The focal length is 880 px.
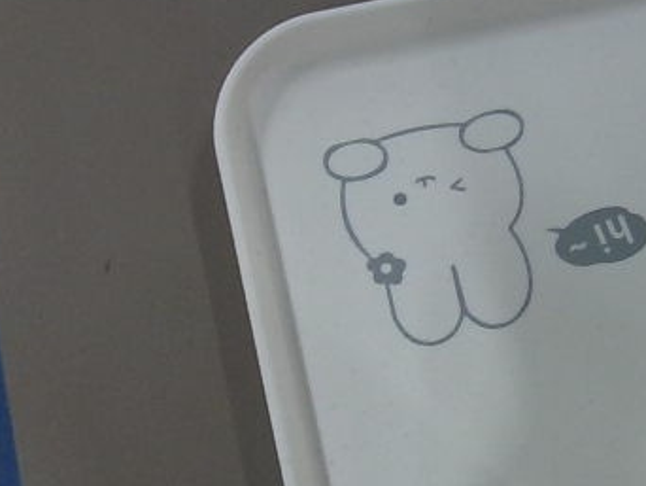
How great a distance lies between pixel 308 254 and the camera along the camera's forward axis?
253 millimetres

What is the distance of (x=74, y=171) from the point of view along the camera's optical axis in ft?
0.850

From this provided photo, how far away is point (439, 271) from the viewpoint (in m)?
0.252

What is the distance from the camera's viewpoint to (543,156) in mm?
259

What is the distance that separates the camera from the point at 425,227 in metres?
0.255

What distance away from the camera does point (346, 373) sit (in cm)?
24.6

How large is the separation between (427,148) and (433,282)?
0.132 ft

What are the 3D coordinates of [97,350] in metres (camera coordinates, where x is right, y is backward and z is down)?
(-0.063, -0.249, 0.030)

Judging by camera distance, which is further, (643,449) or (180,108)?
(180,108)

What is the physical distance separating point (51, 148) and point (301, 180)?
0.073m

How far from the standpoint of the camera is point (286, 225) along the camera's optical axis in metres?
0.254

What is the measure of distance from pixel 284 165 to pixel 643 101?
11.0cm

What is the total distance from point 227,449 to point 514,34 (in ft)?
0.489

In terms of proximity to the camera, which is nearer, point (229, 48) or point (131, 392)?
point (131, 392)

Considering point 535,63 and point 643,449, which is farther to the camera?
point 535,63

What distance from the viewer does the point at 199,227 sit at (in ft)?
0.839

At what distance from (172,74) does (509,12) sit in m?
0.103

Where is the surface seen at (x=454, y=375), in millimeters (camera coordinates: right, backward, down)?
(37, -246, 37)

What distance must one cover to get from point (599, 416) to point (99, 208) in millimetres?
155

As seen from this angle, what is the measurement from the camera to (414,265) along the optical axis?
0.252m

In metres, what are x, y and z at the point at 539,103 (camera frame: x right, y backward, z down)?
(0.065, -0.262, -0.042)
